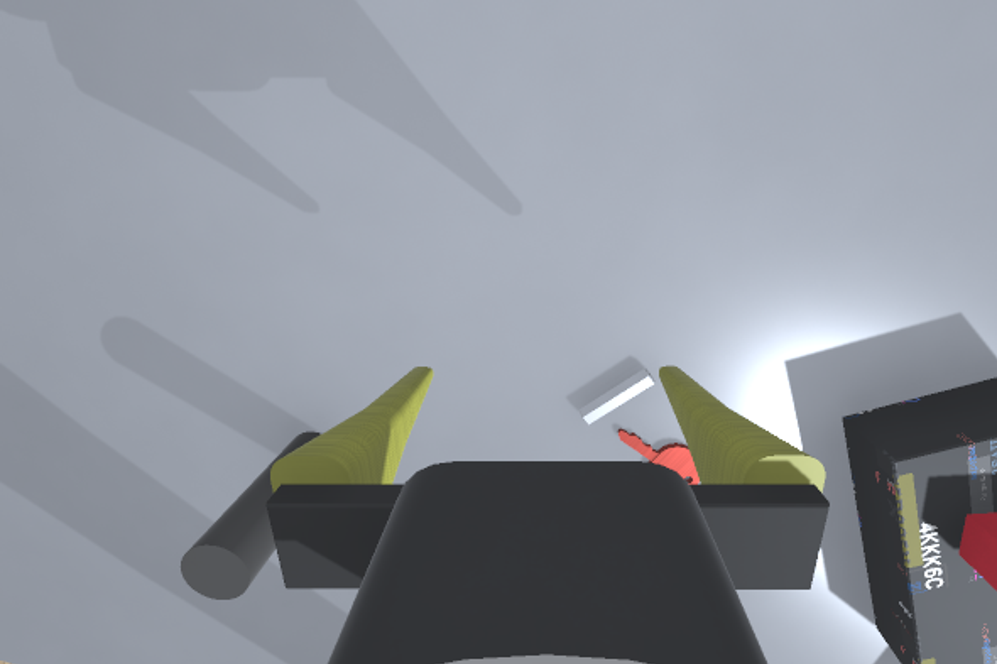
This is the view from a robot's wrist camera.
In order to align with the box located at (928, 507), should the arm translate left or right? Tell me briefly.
To reach the box located at (928, 507), the hand has to go right.
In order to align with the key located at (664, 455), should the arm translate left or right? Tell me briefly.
To reach the key located at (664, 455), the hand has to go right.
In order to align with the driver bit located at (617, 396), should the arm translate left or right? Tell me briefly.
To reach the driver bit located at (617, 396), the hand has to go right.
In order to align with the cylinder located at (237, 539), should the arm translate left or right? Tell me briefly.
To reach the cylinder located at (237, 539), the hand has to go left.
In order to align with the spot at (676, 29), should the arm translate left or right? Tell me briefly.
To reach the spot at (676, 29), the hand has to go right.
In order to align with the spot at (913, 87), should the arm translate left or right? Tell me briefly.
To reach the spot at (913, 87), the hand has to go right.
